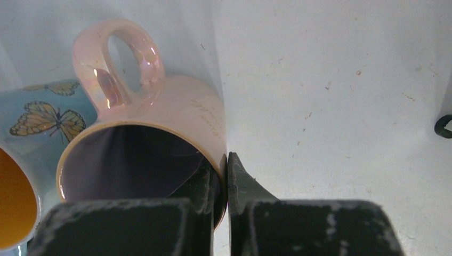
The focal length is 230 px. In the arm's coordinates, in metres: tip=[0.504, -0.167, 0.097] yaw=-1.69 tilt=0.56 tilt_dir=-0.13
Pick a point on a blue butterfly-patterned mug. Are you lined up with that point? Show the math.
Blue butterfly-patterned mug: at (47, 112)
Where the gripper would land: (225, 121)
Gap right in the image ≈ -0.110 m
Gap up in the image ≈ 0.031 m
Image right, in the arm's axes = (cos(yaw), sin(yaw)) = (cos(-1.69), sin(-1.69)) = (-0.119, -0.993)
Image up, in the arm's axes = (-sin(yaw), cos(yaw)) = (0.993, -0.119)
Move = gap right × image right + gap up × image up = -0.110 × (-0.119, -0.993) + 0.031 × (0.993, -0.119) = (0.044, 0.106) m
New position = tip + move = (0.504, -0.167) + (0.044, 0.106) = (0.548, -0.061) m
Length of the move = √(0.044² + 0.106²) = 0.115 m
Lined up (within 0.02 m)? 0.115 ≥ 0.02, so no
